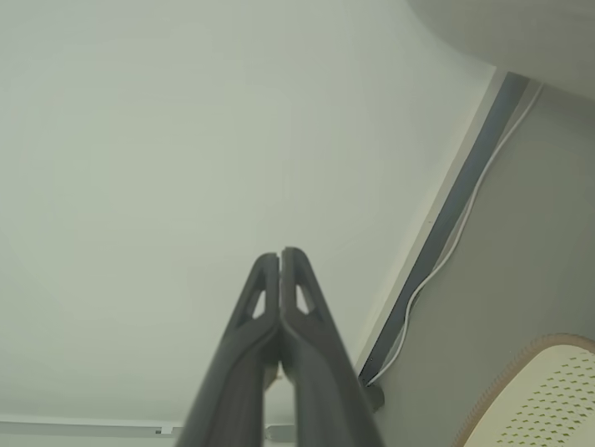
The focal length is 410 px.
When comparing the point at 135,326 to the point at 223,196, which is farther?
the point at 135,326

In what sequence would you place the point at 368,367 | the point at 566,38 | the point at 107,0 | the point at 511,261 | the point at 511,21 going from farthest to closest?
the point at 368,367
the point at 511,261
the point at 107,0
the point at 511,21
the point at 566,38

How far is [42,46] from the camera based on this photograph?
54.5 cm

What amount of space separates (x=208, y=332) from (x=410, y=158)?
54.8cm

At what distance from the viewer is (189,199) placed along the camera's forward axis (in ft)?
2.335

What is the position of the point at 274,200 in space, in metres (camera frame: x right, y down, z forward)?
(-0.043, -0.042, 0.748)

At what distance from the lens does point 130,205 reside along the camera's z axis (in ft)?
2.280

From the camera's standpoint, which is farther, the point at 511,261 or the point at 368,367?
the point at 368,367

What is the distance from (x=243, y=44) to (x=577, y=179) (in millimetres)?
522

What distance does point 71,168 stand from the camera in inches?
25.19

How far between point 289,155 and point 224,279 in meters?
0.286

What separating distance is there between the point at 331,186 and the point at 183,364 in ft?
1.727

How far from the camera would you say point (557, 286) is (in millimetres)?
602

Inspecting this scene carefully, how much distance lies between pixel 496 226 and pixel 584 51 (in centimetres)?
54.8

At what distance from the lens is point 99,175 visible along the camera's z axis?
0.655m

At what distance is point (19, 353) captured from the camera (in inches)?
31.66

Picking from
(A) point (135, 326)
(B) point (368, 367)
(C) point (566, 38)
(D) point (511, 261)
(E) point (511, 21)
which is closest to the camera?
(C) point (566, 38)

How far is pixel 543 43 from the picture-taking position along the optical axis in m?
0.260

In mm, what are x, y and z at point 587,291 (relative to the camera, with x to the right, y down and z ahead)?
(385, 90, 557)

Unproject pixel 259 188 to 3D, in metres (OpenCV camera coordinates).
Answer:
(-0.071, -0.063, 0.729)

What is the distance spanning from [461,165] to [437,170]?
0.142 feet

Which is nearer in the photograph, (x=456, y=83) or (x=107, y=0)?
(x=107, y=0)

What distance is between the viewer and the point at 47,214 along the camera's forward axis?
2.201 ft
